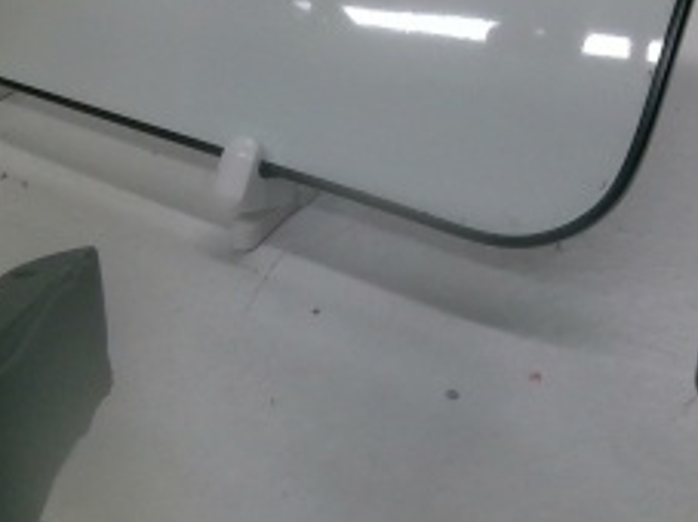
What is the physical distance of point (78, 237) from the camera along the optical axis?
0.225 metres

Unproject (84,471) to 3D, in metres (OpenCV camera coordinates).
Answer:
(-0.064, 0.051, 0.163)

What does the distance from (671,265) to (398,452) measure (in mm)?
101

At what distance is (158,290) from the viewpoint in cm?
20.4

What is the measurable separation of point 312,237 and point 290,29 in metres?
0.065

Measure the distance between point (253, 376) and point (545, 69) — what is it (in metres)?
0.109

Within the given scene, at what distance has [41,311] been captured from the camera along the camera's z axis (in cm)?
7.5

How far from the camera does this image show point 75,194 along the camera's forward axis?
242mm

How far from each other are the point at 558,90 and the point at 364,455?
10.0cm

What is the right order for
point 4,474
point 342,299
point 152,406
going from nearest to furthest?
1. point 4,474
2. point 152,406
3. point 342,299

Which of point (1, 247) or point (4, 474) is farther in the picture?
point (1, 247)

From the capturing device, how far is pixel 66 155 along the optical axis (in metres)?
0.260

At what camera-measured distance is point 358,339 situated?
18.6 centimetres

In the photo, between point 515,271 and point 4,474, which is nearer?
point 4,474

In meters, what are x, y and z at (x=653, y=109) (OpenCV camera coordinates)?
(0.071, -0.036, 0.155)

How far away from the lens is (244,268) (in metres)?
0.209

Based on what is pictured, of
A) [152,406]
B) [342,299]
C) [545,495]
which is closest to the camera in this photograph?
[545,495]

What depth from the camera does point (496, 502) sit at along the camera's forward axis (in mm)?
151

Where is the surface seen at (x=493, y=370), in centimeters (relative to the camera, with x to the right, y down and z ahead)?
(3.7, 2.8, 17.5)

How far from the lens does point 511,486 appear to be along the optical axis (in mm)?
153

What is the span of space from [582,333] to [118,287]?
0.450 feet

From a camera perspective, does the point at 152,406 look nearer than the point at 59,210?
Yes
